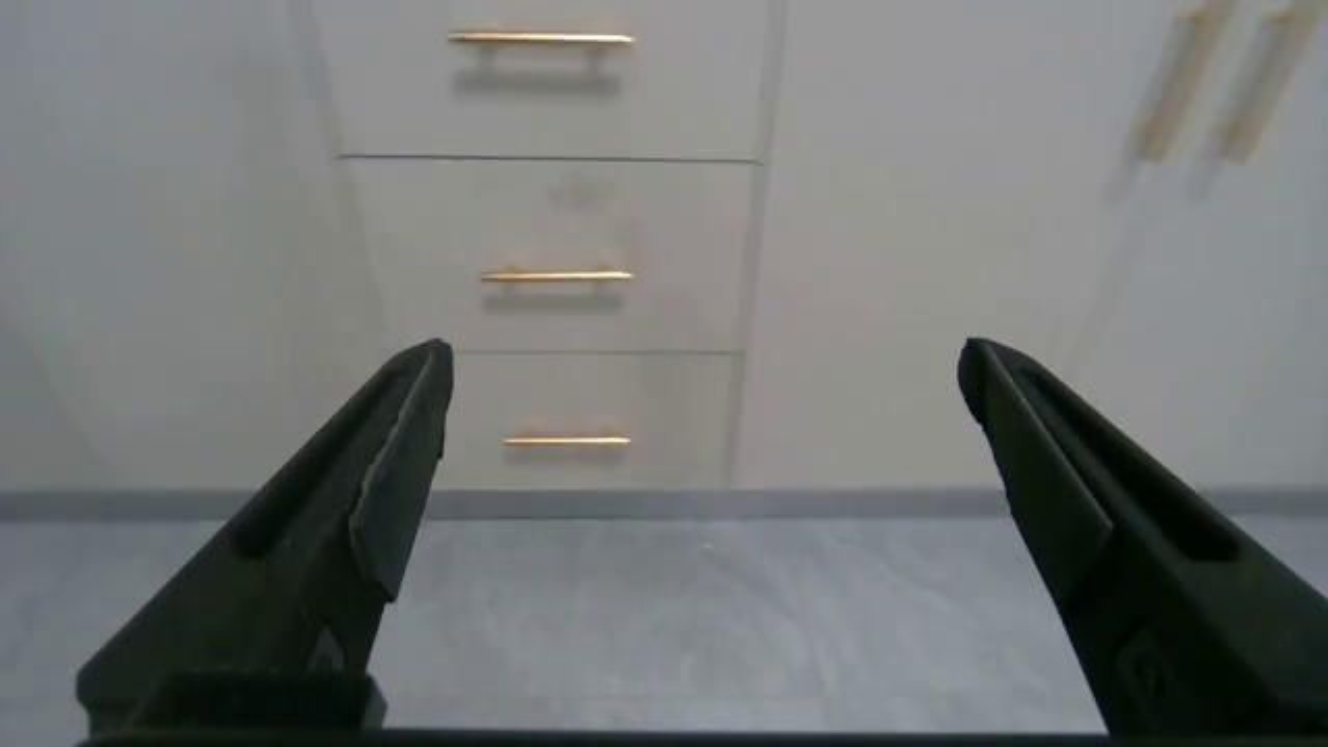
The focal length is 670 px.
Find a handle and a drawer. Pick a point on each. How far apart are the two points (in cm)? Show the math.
Handle: pixel (1196, 52), depth ~ 63.1 cm
Drawer: pixel (652, 100), depth ~ 63.0 cm
Offset across the image ~ 52.4 cm
Depth offset = 63.1 - 63.0 = 0.1 cm
Total distance = sqrt(offset across the image**2 + depth offset**2) = sqrt(52.4**2 + 0.1**2) = 52.4 cm
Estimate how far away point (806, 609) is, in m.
0.882
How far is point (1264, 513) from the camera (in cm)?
109.5
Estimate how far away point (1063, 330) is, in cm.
83.6
